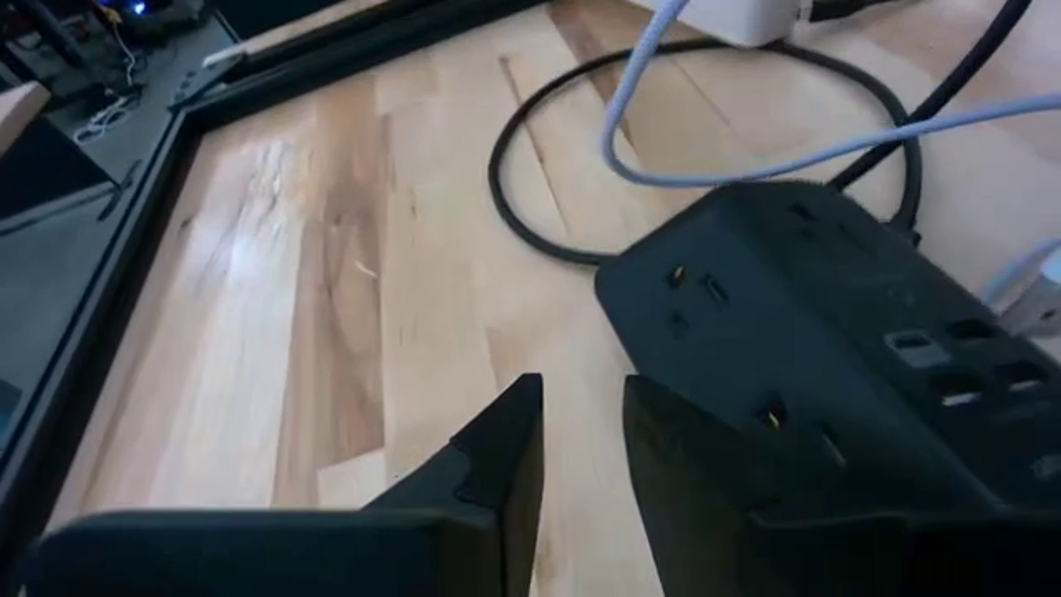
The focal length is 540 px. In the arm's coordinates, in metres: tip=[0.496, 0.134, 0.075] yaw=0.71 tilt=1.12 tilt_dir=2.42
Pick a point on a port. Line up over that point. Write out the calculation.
Port: pixel (955, 387)
Where the gripper would land: (637, 525)
Gap right in the image ≈ 0.071 m
Gap up in the image ≈ -0.003 m
Image right, in the arm's axes = (cos(yaw), sin(yaw)) = (cos(0.71), sin(0.71)) = (0.758, 0.652)
Image up, in the arm's axes = (-sin(yaw), cos(yaw)) = (-0.652, 0.758)
Move = gap right · image right + gap up · image up = 0.071 · (0.758, 0.652) + (-0.003) · (-0.652, 0.758) = (0.056, 0.044) m
Target = tip + move = (0.496, 0.134) + (0.056, 0.044) = (0.552, 0.178) m
Distance to move = √(0.056² + 0.044²) = 0.071 m
Lined up already (within 0.02 m)? 0.071 ≥ 0.02, so no
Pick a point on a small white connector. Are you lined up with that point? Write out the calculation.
Small white connector: pixel (750, 24)
Where the gripper would land: (637, 525)
Gap right in the image ≈ 0.098 m
Gap up in the image ≈ 0.244 m
Image right, in the arm's axes = (cos(yaw), sin(yaw)) = (cos(0.71), sin(0.71)) = (0.758, 0.652)
Image up, in the arm's axes = (-sin(yaw), cos(yaw)) = (-0.652, 0.758)
Move = gap right · image right + gap up · image up = 0.098 · (0.758, 0.652) + 0.244 · (-0.652, 0.758) = (-0.085, 0.249) m
Target = tip + move = (0.496, 0.134) + (-0.085, 0.249) = (0.411, 0.383) m
Distance to move = √((-0.085)² + 0.249²) = 0.263 m
Lined up (within 0.02 m)? 0.263 ≥ 0.02, so no
